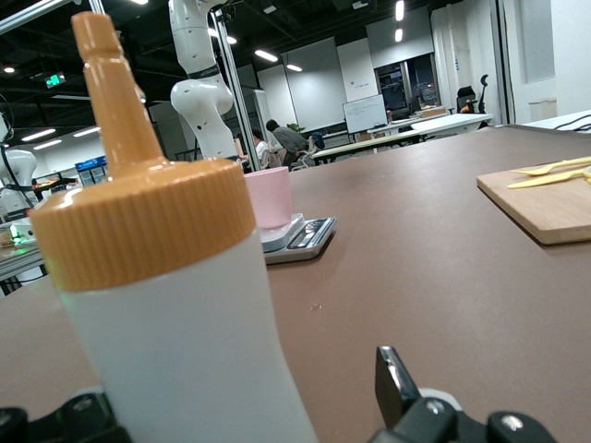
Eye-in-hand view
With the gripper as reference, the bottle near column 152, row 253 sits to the left.
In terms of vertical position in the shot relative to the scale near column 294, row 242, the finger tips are further down.
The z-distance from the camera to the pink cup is 52.4 cm.
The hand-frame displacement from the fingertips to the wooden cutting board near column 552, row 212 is 29.7 cm right, 4.4 cm up and 23.5 cm forward.
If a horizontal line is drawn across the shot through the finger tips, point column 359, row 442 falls below it.
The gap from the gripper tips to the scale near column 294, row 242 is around 34.0 cm.
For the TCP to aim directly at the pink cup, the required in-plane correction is 2.6 cm left and 6.6 cm up.
